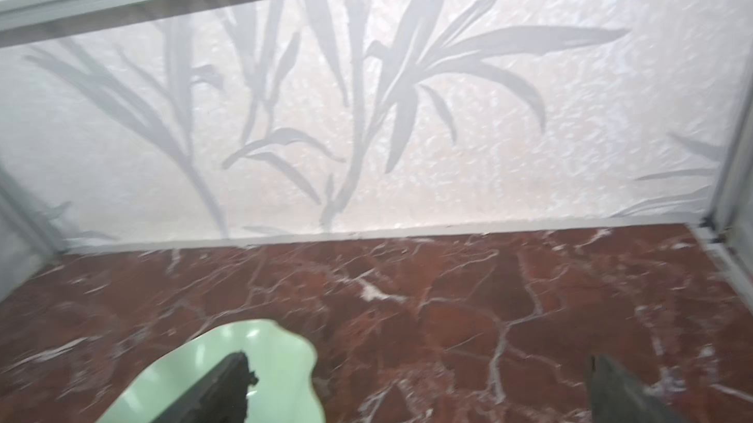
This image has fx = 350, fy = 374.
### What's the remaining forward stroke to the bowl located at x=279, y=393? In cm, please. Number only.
17.0

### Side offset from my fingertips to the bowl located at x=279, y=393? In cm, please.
13.8 to the left

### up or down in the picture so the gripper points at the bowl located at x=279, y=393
down

